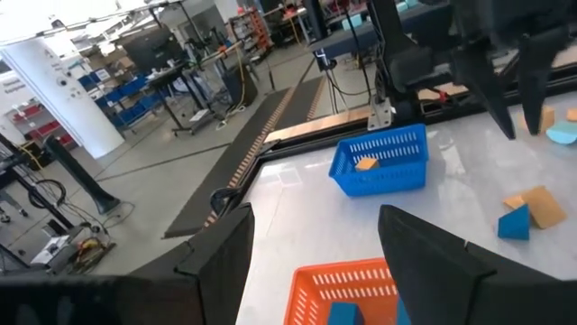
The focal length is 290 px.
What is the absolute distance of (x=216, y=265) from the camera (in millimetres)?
68

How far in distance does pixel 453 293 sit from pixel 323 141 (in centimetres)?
62.0

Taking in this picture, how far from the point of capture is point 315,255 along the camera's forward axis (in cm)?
42.9

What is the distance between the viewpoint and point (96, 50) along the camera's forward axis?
475.6 cm

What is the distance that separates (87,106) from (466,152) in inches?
225.81

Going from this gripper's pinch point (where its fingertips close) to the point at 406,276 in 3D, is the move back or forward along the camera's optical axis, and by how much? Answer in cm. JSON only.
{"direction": "back", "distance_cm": 2.4}

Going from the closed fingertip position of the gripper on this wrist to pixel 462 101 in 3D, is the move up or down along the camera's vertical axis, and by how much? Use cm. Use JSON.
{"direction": "up", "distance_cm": 14.3}

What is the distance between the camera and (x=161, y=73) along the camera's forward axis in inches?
156.44

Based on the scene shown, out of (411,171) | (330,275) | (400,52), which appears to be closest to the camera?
(330,275)

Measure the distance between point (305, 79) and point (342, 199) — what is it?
4.149m

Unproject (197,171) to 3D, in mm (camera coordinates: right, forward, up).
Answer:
(-1025, 3218, -73)

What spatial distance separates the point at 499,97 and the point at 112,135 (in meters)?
5.954

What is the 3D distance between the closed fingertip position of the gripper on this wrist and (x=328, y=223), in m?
0.376

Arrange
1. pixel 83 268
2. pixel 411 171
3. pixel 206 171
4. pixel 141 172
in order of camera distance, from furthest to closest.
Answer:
1. pixel 141 172
2. pixel 206 171
3. pixel 83 268
4. pixel 411 171

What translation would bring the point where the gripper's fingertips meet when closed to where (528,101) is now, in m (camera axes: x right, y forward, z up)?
(0.209, 0.156, 0.078)

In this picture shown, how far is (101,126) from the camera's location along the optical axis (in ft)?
16.246

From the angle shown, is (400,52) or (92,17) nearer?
(400,52)

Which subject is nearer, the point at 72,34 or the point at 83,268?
the point at 83,268

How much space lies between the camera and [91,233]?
9.476 ft

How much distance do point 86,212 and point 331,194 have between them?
3.672 m

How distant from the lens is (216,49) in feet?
15.786

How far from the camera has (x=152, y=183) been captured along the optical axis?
11.471 feet

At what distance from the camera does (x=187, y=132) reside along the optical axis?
4.725 m

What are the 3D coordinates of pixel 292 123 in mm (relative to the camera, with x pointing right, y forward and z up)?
(18, 3241, 465)

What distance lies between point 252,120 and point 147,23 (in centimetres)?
249.1

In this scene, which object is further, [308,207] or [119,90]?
[119,90]

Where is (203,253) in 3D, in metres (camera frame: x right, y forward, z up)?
(-0.020, 0.068, -0.020)
